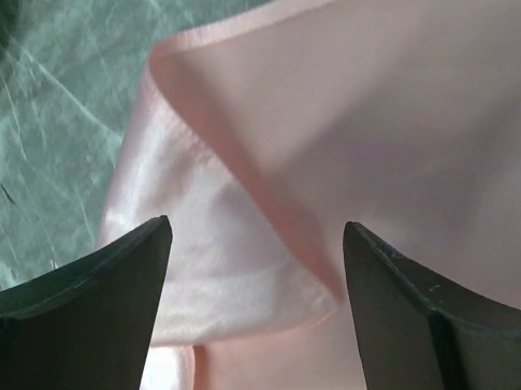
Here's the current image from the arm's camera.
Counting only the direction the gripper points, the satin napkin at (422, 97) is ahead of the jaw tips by 46 millimetres.
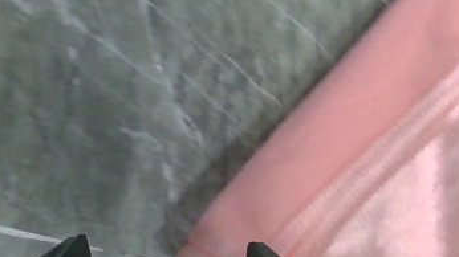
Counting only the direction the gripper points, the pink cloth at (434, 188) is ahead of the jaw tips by 90 millimetres.
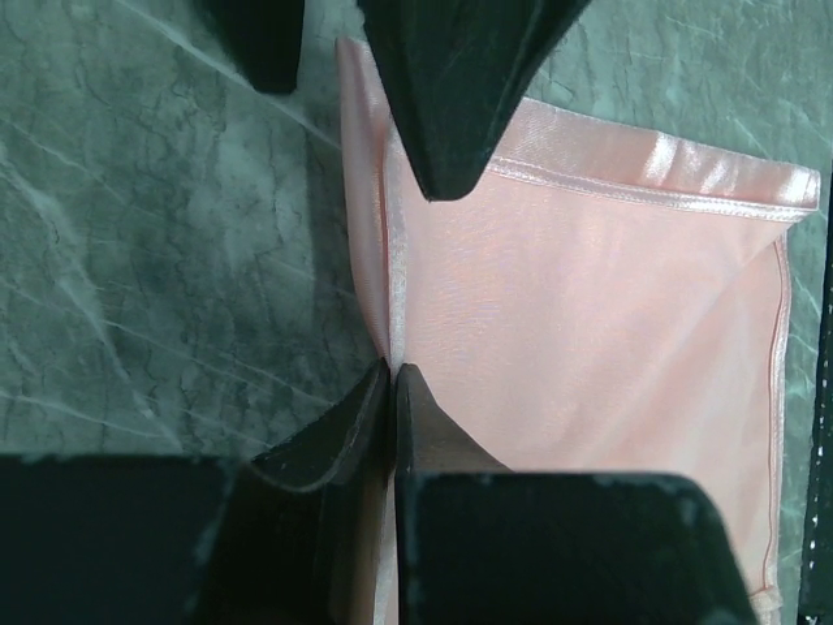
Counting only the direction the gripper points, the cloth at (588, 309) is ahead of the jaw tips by 52 millimetres.
